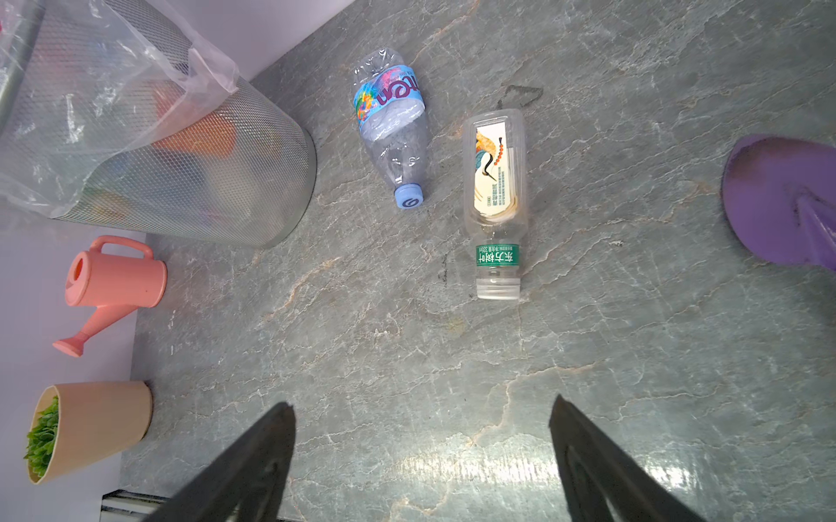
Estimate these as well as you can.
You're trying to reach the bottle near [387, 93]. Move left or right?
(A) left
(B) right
A
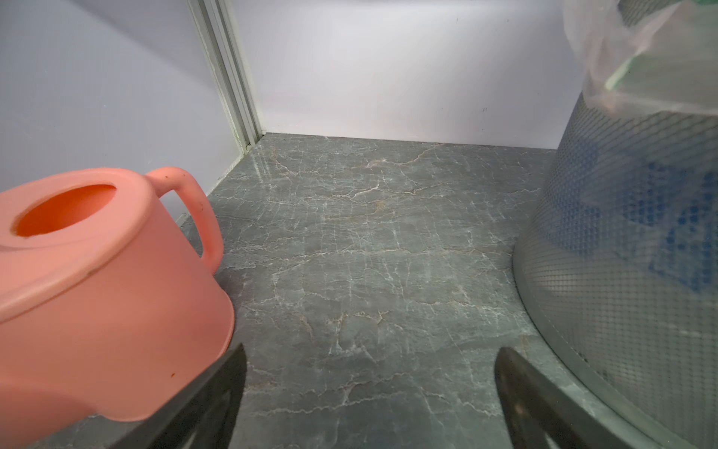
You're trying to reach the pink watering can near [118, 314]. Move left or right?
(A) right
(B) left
B
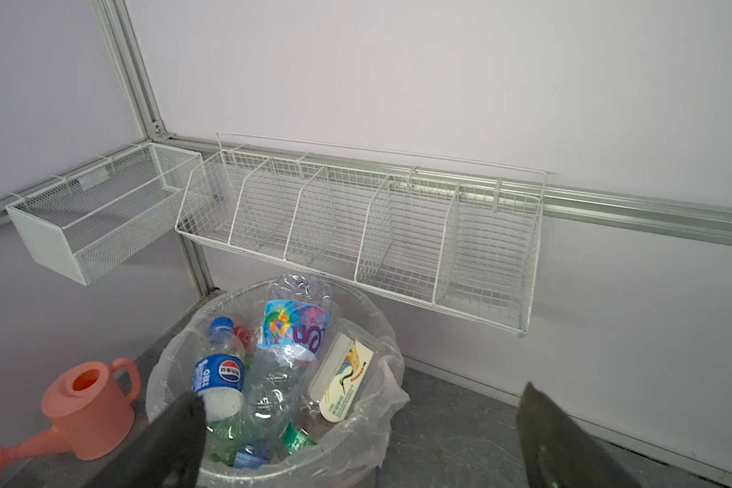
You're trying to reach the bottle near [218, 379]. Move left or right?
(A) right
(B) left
B
